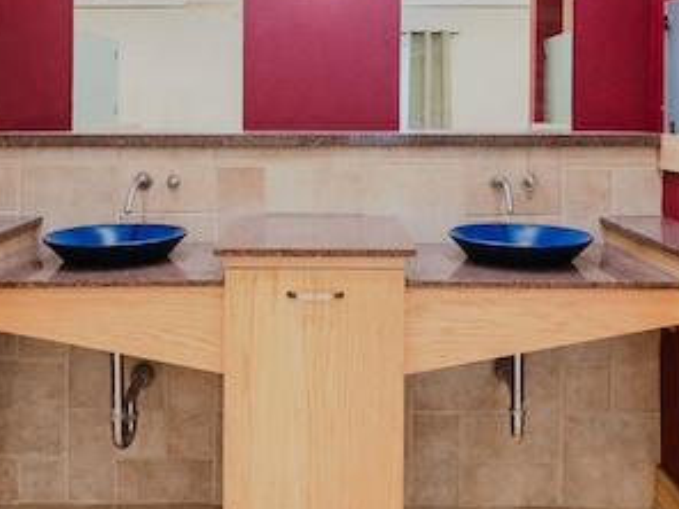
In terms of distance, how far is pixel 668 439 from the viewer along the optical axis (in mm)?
2804

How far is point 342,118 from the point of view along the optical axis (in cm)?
276

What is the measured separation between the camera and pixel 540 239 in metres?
2.59

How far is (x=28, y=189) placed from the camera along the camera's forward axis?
2.68 m

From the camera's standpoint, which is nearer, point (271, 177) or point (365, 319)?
point (365, 319)

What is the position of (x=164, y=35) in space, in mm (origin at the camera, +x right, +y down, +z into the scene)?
(-557, -694, 2688)

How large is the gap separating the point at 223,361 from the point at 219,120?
36.0 inches

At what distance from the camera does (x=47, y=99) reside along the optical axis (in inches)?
108

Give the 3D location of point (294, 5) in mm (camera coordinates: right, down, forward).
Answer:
(-143, -790, 2703)

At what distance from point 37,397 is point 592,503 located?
177cm

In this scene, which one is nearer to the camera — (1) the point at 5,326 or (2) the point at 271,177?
(1) the point at 5,326

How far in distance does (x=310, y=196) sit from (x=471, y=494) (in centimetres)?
106

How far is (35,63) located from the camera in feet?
8.89

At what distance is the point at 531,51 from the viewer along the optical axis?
107 inches

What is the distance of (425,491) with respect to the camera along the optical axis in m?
2.85

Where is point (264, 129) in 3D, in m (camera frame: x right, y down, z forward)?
(-0.24, -0.40, 2.76)

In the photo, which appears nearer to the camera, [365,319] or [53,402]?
[365,319]

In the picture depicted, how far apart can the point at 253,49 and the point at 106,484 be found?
1453 mm

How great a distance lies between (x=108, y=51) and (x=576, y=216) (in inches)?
61.1

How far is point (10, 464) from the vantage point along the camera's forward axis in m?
2.81

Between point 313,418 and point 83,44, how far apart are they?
1407mm
